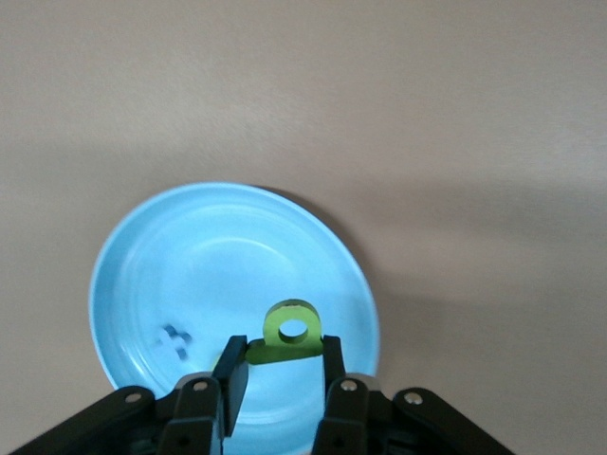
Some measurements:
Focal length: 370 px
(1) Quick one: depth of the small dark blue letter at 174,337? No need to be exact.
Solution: Maybe 269 millimetres.
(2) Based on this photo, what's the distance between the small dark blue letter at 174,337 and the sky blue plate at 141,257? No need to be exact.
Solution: Straight line: 64 millimetres.
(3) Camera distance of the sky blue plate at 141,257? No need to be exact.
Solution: Around 262 millimetres.
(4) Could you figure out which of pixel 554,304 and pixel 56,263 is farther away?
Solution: The more distant is pixel 56,263.
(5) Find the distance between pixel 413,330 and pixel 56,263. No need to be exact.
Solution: Estimated: 273 millimetres.
